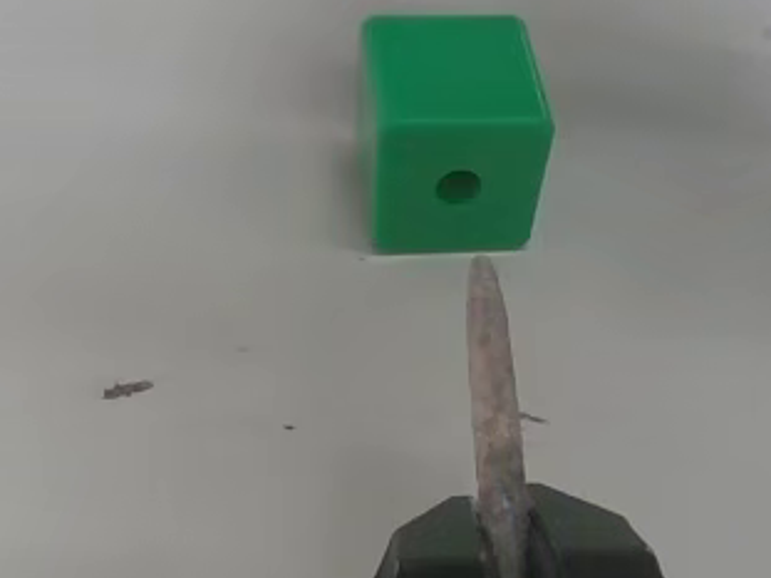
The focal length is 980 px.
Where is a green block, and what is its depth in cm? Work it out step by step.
Pixel: (459, 132)
Edge pixels: (456, 16), (463, 251)
Size in the image = sqrt((463 - 456)^2 + (251 - 16)^2) = 235 px
True size: about 3.9 cm
Depth = focal length * true size / size in the image = 980 * 3.9 / 235 = 16.3 cm
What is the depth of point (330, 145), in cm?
18.6
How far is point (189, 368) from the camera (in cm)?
15.1
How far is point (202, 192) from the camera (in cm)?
17.5
